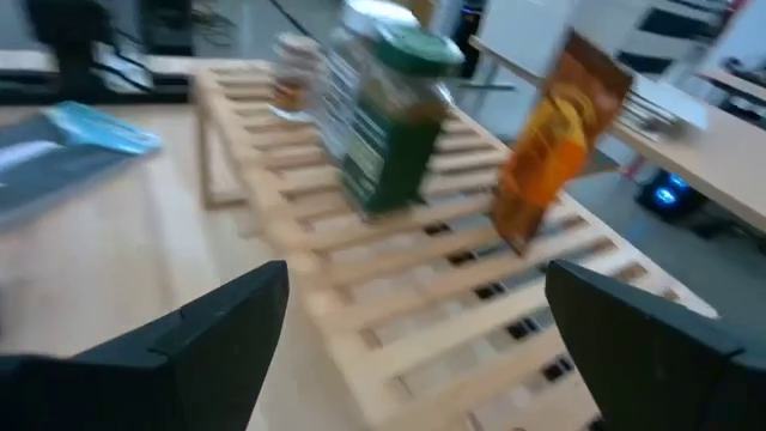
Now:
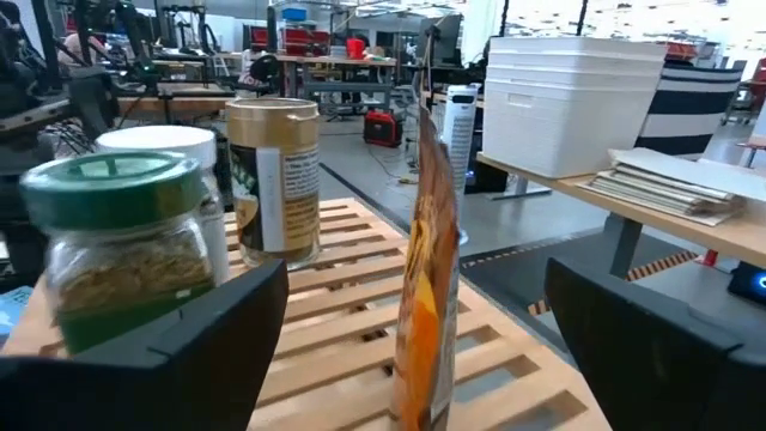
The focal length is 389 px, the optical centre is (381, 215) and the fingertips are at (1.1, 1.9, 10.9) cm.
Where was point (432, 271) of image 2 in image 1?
[590, 131]
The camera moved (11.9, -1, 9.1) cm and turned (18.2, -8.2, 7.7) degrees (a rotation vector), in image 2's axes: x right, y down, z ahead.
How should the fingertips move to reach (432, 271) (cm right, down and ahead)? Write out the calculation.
Match in image 1: (590, 131)
Lens distortion: small
Without the rotation = (590, 131) rotated by (-18.2, 8.2, -7.7) degrees = (654, 221)
Disparity in x = 654 − 432 = 222 px
Pixels from centre = 654 − 381 = 273 px
Depth = (focal length × move right − pixels from centre × move ahead) ÷ disparity = (389 × 11.9 − 273 × 9.1) ÷ 222 = (4629.1 − 2484.3) ÷ 222 = 2144.8 ÷ 222 = 9.7 cm
Right of the camera = (x − centre x) × depth ÷ focal length = (432 − 381) × 9.7 ÷ 389 = 1.3 cm
Down from the camera = (y − centre y) × depth ÷ focal length = (271 − 215) × 9.7 ÷ 389 = 1.4 cm
From the fingertips = (right, down, depth) − fingertips = (1.3, 1.4, 9.7) − (1.1, 1.9, 10.9) = (0.2, -0.5, -1.2) cm
Is that point where the fingertips would close? yes
